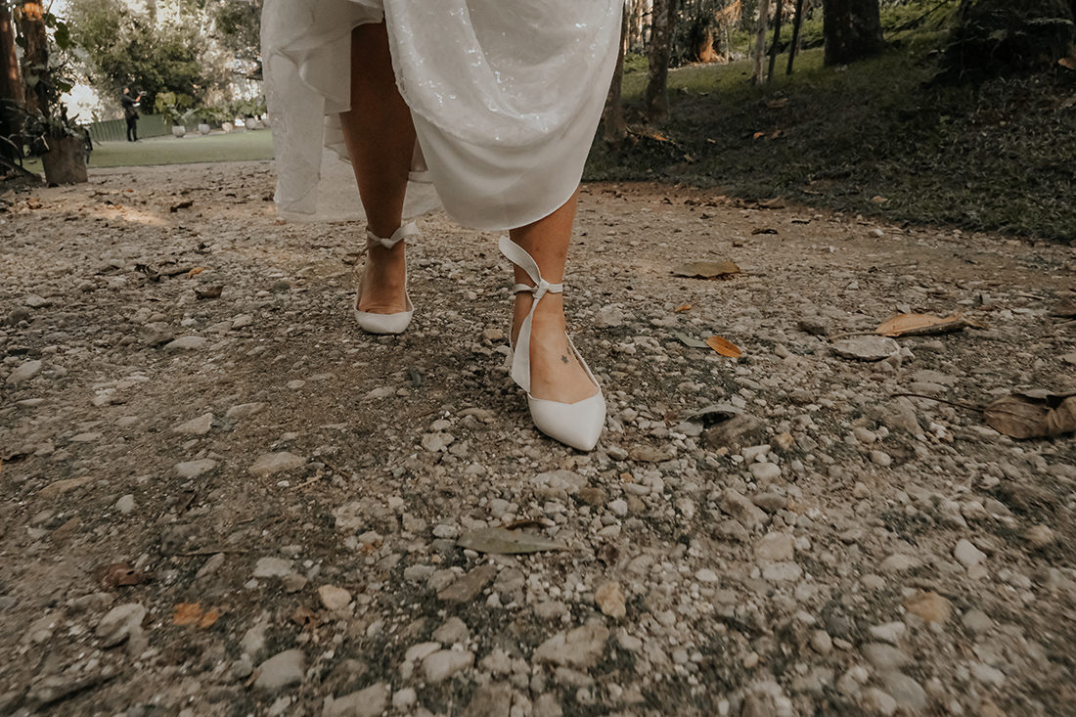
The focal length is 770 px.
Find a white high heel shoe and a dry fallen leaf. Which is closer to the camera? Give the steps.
White high heel shoe: at (545, 411), depth ≈ 84.5 cm
Dry fallen leaf: at (506, 542), depth ≈ 69.6 cm
Depths: 69.6 < 84.5
Answer: dry fallen leaf
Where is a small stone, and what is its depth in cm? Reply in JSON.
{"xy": [573, 648], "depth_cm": 59.3}
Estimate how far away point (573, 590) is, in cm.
64.7
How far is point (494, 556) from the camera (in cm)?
68.3
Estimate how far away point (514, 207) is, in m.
0.844
